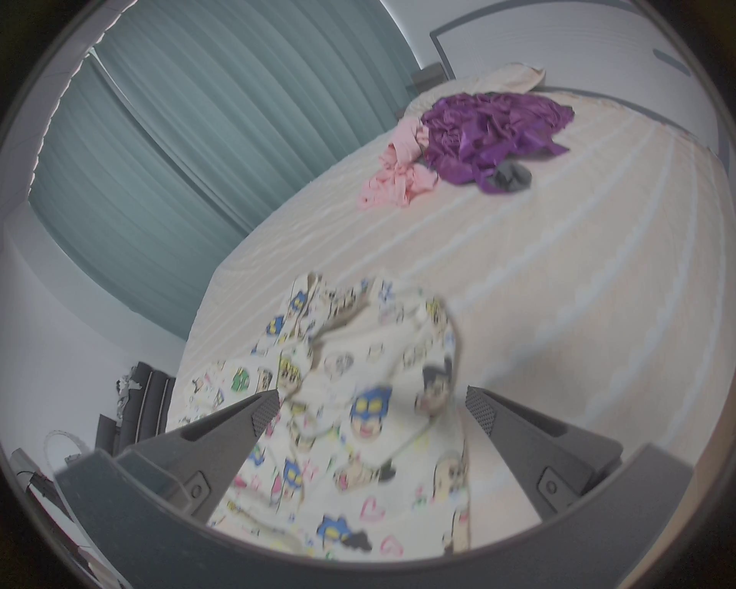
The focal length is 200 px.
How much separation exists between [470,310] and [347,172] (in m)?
0.740

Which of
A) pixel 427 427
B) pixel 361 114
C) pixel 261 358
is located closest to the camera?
pixel 427 427

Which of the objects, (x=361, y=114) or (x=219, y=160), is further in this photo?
(x=361, y=114)

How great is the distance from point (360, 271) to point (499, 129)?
0.344 metres

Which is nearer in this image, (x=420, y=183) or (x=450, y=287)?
(x=450, y=287)

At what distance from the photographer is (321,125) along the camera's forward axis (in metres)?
1.054

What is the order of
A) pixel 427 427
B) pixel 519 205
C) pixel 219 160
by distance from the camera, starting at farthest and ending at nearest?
pixel 219 160 > pixel 519 205 > pixel 427 427

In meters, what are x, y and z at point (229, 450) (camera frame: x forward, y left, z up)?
(0.048, 0.047, -0.053)

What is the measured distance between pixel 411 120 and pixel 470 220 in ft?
0.940

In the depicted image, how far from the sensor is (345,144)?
118.9 cm

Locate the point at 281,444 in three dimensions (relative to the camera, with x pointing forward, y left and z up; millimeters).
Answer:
(192, 104, -179)

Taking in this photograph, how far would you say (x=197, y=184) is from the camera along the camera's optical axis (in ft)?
3.242

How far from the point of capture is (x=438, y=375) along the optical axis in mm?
141

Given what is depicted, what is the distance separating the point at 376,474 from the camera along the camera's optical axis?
0.129m

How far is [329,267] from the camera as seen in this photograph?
360 mm

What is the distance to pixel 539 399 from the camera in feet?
0.369

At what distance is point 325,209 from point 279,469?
603 mm

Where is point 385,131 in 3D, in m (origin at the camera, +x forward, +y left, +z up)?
(1.222, -0.129, 1.217)

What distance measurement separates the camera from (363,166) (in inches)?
25.62

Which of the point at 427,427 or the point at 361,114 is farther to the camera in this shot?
the point at 361,114

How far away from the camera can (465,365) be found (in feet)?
0.526

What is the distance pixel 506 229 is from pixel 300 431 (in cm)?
34.3

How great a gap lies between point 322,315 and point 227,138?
1468 mm
